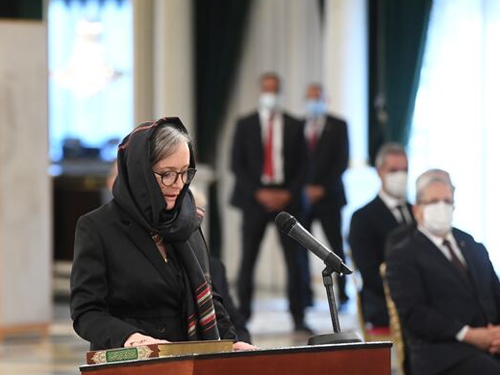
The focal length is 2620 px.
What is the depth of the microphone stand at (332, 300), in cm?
579.3
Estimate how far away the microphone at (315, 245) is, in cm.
591.4
